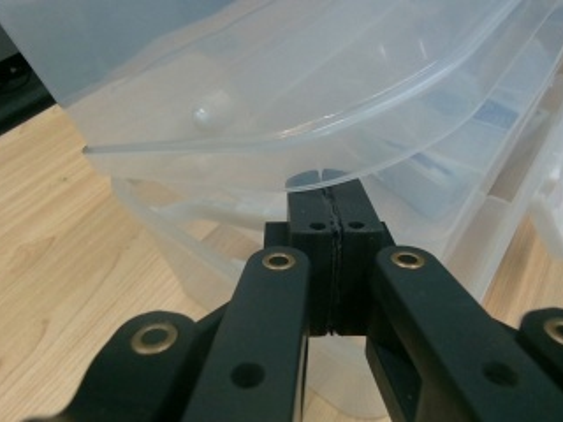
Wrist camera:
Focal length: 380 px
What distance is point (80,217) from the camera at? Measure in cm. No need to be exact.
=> Estimated at 33 cm.
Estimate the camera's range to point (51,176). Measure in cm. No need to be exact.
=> 37 cm, roughly.
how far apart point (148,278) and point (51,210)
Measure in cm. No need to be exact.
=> Around 13 cm, point to point.
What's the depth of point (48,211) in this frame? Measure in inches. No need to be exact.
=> About 13 in.
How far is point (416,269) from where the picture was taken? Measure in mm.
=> That's 74 mm.
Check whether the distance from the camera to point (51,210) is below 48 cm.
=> Yes.
